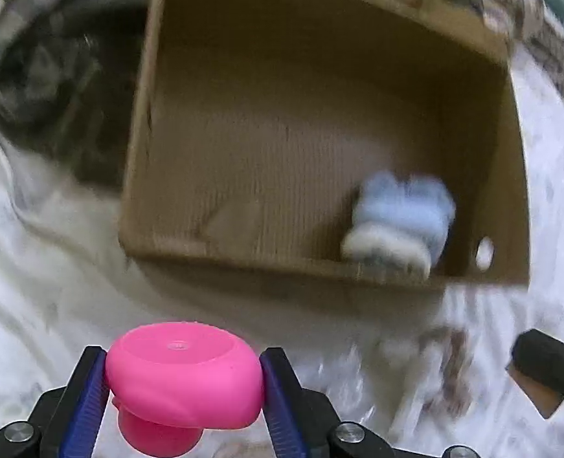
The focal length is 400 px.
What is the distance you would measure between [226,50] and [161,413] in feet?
0.959

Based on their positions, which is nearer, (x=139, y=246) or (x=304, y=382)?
(x=139, y=246)

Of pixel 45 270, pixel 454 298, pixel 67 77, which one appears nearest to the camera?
pixel 45 270

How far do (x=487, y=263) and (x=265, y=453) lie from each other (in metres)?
0.228

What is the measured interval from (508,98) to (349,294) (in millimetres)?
212

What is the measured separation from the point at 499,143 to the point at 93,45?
336 millimetres

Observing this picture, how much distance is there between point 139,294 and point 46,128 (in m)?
0.143

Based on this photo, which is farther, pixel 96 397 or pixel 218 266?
pixel 218 266

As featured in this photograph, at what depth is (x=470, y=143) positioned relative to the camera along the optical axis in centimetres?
33.1

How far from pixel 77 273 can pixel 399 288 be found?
0.802 ft

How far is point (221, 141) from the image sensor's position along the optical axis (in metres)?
0.293

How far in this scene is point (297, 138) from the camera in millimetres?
314

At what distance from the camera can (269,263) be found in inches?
7.42

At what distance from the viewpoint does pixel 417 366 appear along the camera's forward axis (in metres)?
0.255

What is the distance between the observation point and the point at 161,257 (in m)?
0.223

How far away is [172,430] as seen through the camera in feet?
0.339

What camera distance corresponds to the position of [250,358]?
0.109m

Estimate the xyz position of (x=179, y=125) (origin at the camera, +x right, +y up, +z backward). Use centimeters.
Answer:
(-7.5, 7.8, -28.5)

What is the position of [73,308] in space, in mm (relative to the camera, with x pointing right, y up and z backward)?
(-124, -48, -213)

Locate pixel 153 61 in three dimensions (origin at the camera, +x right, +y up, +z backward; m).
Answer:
(-0.064, 0.091, -0.191)

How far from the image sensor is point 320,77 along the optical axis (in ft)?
1.092

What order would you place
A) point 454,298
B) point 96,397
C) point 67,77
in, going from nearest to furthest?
point 96,397
point 67,77
point 454,298

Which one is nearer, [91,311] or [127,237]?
[127,237]
